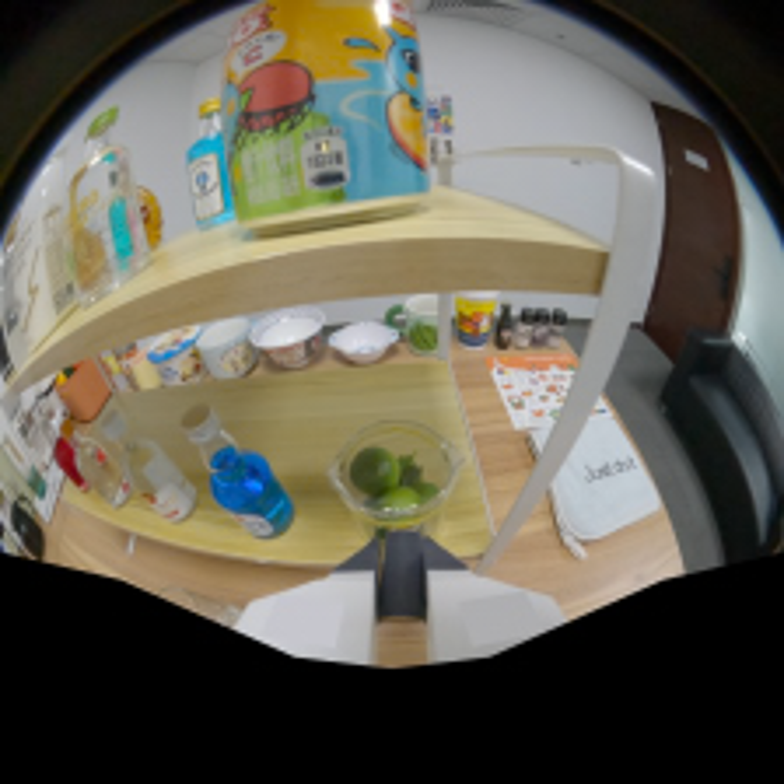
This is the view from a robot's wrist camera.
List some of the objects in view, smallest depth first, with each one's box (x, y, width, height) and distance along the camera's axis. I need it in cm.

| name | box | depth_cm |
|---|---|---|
| clear glass bottle | [182, 406, 112, 133] | 14.3 |
| clear glass bottle | [102, 410, 94, 112] | 15.0 |
| small spice bottle | [550, 308, 17, 38] | 55.3 |
| small spice bottle | [532, 308, 18, 38] | 55.4 |
| white bowl | [248, 308, 78, 60] | 55.6 |
| small spice bottle | [514, 308, 22, 42] | 55.8 |
| small spice bottle | [494, 304, 20, 46] | 56.1 |
| white bowl | [329, 322, 70, 42] | 58.9 |

